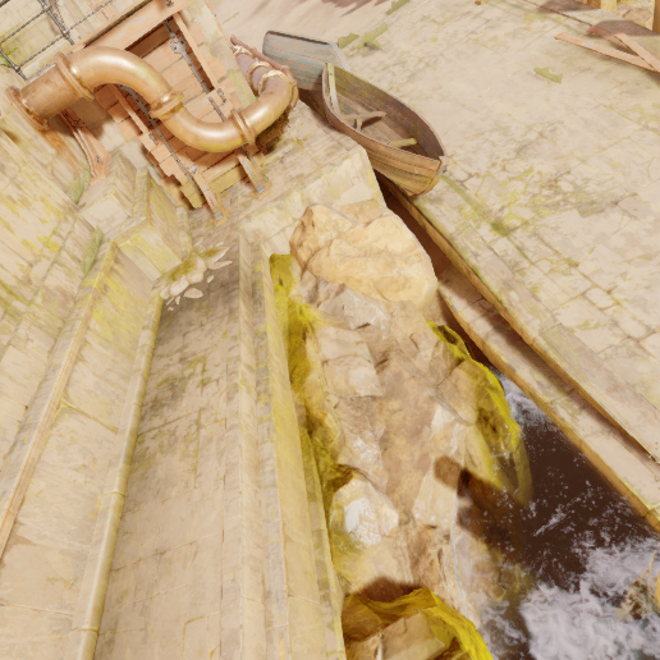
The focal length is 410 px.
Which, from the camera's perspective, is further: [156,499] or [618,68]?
[618,68]

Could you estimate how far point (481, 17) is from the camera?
36.7 ft

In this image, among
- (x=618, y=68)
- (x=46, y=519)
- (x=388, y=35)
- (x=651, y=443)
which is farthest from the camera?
(x=388, y=35)

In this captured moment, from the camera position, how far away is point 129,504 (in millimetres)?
4644

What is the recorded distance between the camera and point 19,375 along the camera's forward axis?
14.9 feet

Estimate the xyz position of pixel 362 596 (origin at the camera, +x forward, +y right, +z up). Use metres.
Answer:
(5.04, 0.42, -3.43)

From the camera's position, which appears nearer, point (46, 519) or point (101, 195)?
point (46, 519)

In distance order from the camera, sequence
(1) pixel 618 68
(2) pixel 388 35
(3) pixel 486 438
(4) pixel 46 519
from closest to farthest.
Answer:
(4) pixel 46 519, (3) pixel 486 438, (1) pixel 618 68, (2) pixel 388 35

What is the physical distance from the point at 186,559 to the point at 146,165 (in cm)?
815

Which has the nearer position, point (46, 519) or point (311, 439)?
point (46, 519)

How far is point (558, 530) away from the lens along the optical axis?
228 inches

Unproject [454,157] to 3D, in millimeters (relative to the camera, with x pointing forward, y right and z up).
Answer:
(8817, 2618, 3570)

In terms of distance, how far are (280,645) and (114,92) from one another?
9.22m

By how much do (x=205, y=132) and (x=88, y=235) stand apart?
308 cm

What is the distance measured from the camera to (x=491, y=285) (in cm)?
694

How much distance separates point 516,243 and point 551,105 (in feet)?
11.9

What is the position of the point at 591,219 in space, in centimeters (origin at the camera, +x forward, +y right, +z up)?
(694, 436, 182)

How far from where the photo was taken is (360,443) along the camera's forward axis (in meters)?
5.79

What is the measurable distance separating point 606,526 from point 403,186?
675 centimetres

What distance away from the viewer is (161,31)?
7.86 m

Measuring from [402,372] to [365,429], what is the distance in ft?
3.68

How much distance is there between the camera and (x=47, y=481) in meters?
4.13

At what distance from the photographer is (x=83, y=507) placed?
4372mm
